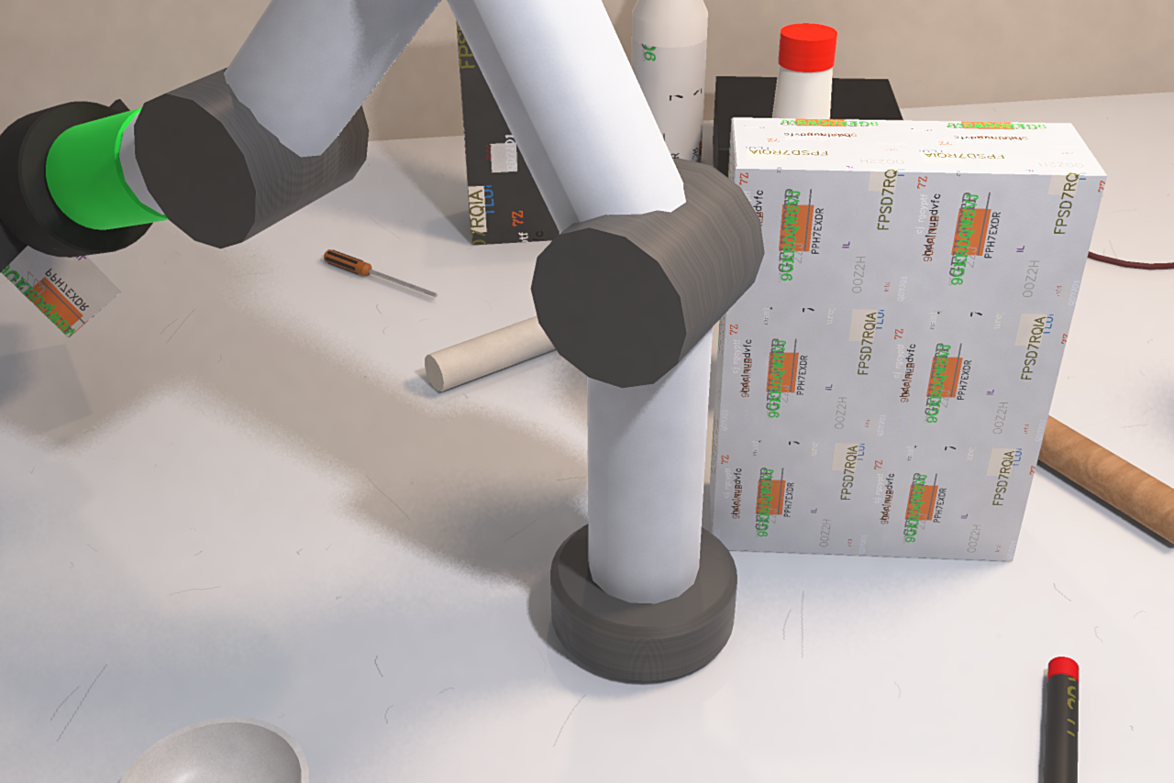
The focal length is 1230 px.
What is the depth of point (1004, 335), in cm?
57.3
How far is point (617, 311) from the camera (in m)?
0.477
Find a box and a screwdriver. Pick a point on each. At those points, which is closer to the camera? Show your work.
Box: pixel (896, 333), depth ≈ 57.6 cm
Screwdriver: pixel (365, 269), depth ≈ 91.0 cm
Compare the depths: 57.6 < 91.0
Answer: box
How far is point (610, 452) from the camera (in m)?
0.533
